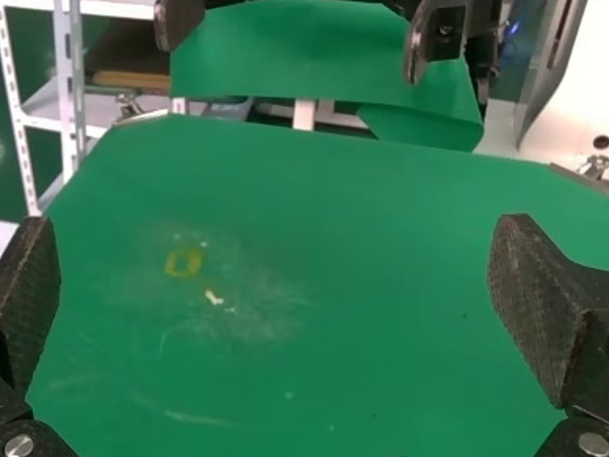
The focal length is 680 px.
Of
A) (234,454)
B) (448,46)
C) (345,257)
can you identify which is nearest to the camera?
(448,46)

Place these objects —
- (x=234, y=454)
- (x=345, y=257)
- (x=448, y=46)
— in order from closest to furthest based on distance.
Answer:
1. (x=448, y=46)
2. (x=234, y=454)
3. (x=345, y=257)

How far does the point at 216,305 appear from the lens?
596 mm

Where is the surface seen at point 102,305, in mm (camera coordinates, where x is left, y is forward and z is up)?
(175, 576, -67)

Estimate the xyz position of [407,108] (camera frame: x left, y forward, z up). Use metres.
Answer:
(-0.223, 1.524, 0.265)

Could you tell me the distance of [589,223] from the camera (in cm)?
77.3

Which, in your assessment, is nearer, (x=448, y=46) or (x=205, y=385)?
(x=448, y=46)

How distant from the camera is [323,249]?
2.218ft

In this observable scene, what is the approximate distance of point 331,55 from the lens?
1493 millimetres

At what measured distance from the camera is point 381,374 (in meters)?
0.561

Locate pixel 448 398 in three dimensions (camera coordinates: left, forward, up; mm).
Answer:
(-109, 552, -131)

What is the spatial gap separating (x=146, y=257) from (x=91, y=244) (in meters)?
0.056

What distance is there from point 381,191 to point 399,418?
11.94 inches

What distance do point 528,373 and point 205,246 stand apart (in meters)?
0.302

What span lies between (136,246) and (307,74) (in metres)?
0.945

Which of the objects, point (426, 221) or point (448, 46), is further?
point (426, 221)

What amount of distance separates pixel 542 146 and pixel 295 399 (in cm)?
179.7

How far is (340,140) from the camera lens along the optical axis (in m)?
0.853

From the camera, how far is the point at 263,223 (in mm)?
697

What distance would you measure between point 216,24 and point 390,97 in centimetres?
41.5

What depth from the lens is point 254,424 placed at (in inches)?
19.85

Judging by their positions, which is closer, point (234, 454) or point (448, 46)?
point (448, 46)

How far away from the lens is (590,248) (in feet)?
2.417
